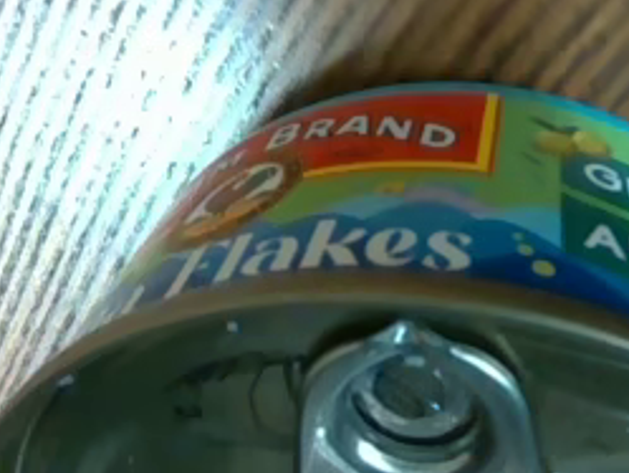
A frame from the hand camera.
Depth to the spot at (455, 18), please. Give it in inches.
~2.9 in
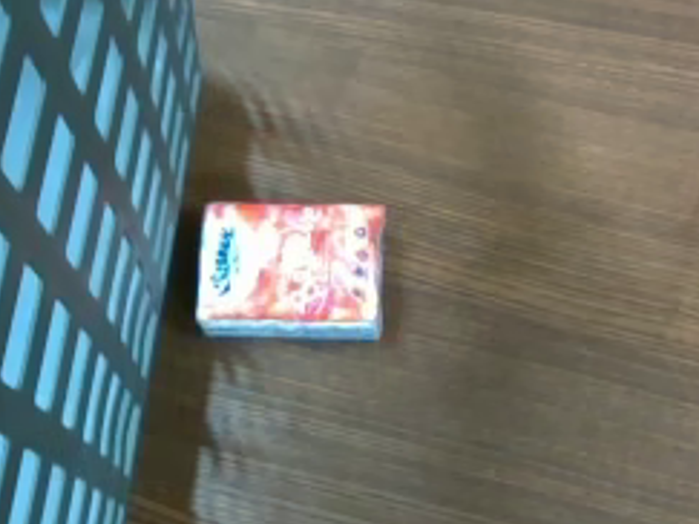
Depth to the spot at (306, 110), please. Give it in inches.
~17.0 in
